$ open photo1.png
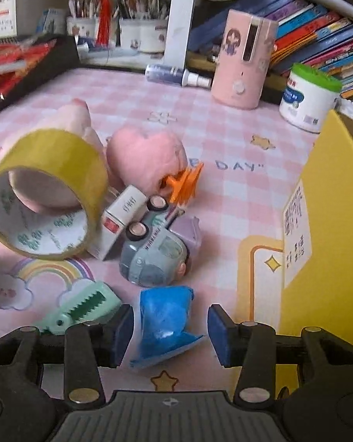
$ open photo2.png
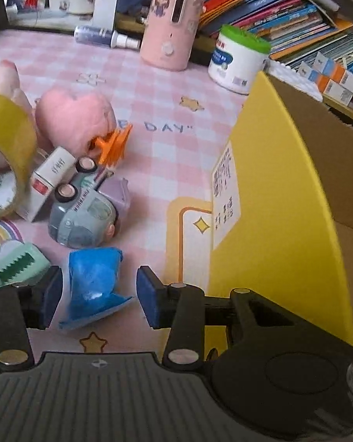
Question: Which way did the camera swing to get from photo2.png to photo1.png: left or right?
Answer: Left

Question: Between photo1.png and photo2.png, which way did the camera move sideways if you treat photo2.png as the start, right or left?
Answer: Left

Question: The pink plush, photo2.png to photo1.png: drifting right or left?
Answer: Right

